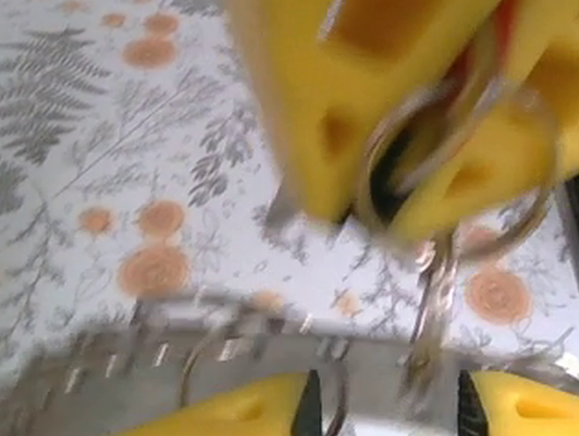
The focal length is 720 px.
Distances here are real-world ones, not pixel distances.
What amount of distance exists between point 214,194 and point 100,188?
0.07 meters

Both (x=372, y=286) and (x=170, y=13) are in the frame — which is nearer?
(x=372, y=286)

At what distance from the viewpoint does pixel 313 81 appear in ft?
0.24

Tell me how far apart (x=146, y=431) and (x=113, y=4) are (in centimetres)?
59.4

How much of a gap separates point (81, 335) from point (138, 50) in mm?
261

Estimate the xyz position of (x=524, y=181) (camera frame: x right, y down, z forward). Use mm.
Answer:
(28, -4, 83)

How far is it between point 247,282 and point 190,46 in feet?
0.79

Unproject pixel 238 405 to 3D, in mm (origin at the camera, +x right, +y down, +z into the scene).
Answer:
(-6, 21, 86)

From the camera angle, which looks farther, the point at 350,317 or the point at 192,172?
the point at 192,172

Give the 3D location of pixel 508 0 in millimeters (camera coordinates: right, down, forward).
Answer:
(23, -23, 71)

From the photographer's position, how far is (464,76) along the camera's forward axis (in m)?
0.07

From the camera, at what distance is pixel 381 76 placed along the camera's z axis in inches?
2.86

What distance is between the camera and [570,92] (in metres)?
0.08

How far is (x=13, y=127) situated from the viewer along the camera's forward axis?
513mm

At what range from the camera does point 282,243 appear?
1.473 feet

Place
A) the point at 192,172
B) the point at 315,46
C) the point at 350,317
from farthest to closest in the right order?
1. the point at 192,172
2. the point at 350,317
3. the point at 315,46

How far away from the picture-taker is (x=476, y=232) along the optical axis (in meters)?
0.45

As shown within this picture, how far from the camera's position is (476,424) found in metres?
0.09

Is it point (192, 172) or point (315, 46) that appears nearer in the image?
point (315, 46)

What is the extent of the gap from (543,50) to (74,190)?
0.43 meters

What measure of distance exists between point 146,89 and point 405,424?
312 millimetres

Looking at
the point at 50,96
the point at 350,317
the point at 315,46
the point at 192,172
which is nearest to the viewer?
the point at 315,46

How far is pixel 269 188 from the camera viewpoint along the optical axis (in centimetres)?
47.9
